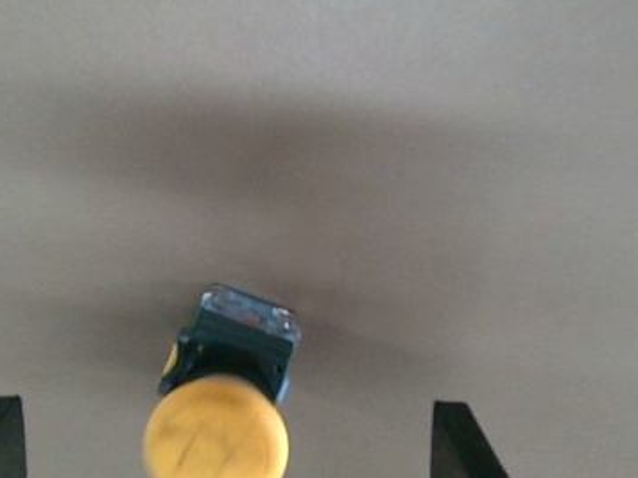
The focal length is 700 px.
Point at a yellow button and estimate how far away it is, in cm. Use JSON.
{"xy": [214, 434], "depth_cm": 18.0}
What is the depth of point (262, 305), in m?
0.252
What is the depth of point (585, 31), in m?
0.235
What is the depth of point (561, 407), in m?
0.260
